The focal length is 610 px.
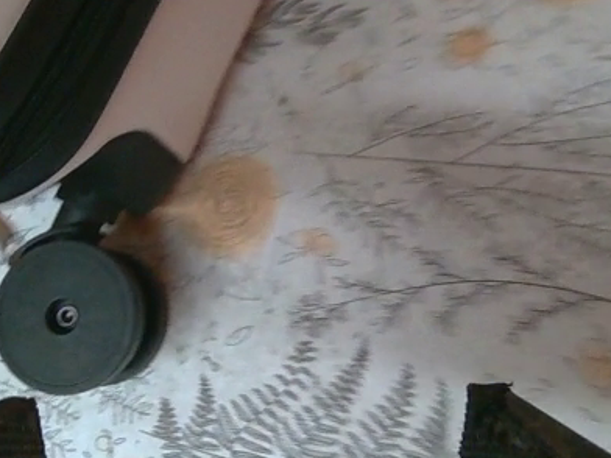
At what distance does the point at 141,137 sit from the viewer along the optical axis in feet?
0.70

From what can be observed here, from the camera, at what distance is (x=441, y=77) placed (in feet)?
0.84

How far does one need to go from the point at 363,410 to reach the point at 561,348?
7.2 centimetres

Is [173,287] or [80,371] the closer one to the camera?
[80,371]

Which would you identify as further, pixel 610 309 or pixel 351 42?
pixel 351 42

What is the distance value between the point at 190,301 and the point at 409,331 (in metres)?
0.09

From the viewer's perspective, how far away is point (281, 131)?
0.868ft

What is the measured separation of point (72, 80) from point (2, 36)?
2.4cm

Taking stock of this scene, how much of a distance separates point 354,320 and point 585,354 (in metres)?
0.08

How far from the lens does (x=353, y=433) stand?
0.23 metres

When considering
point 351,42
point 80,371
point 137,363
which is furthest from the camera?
point 351,42

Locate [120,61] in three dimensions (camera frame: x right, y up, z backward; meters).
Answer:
(-0.057, 0.052, -0.181)

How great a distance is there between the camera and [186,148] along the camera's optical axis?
24.8 centimetres

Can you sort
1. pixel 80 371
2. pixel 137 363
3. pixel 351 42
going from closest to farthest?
1. pixel 80 371
2. pixel 137 363
3. pixel 351 42

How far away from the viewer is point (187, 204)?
0.870 feet

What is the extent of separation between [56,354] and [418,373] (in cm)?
13.2

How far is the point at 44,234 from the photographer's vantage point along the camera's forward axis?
22.6cm

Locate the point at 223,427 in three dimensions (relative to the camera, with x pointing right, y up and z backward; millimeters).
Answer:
(-32, -78, -236)

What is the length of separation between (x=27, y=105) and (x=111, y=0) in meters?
0.04

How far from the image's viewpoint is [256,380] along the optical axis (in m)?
0.24

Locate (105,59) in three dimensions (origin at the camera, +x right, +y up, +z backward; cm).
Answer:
(-6.0, 5.0, -17.5)

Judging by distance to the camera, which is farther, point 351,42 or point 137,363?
point 351,42

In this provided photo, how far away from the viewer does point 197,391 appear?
0.24 m
